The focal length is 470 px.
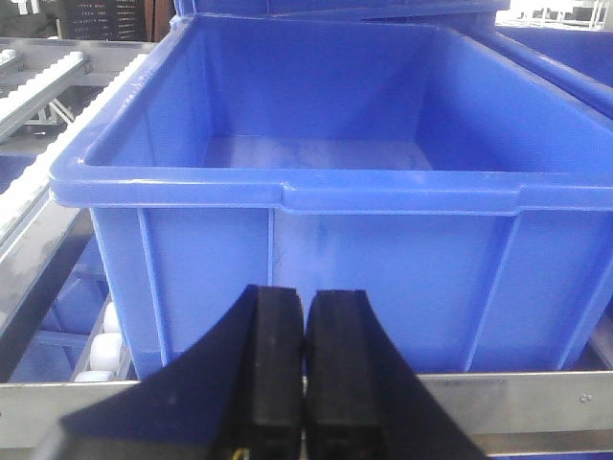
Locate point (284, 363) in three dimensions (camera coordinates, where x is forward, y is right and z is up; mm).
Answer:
(90, -2, -29)

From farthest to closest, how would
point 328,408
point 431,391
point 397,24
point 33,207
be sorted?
point 397,24
point 33,207
point 431,391
point 328,408

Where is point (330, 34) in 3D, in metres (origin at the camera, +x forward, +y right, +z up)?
(0.622, 0.046, 0.227)

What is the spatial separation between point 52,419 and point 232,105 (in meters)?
0.460

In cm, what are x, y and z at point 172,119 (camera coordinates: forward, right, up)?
(44.1, -11.4, 8.3)

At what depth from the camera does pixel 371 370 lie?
0.280 feet

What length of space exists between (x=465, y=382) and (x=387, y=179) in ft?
0.533

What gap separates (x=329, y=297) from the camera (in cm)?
10.8

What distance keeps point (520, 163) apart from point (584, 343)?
161mm

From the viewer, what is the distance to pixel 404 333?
315 mm

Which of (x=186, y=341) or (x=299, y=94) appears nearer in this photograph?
(x=186, y=341)

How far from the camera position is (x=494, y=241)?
0.273 m

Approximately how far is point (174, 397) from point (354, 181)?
18.3cm

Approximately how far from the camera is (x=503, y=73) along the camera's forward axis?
0.453m

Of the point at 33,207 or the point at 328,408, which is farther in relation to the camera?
the point at 33,207

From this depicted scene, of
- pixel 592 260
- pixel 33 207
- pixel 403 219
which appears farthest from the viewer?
pixel 33 207

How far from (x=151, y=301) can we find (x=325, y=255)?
0.368 feet

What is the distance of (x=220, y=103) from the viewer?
2.189 ft

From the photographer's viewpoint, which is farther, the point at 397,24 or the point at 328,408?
the point at 397,24

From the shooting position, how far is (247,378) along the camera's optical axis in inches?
3.28

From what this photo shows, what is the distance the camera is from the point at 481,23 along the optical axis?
659 mm

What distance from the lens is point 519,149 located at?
1.397ft

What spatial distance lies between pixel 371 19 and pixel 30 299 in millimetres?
516
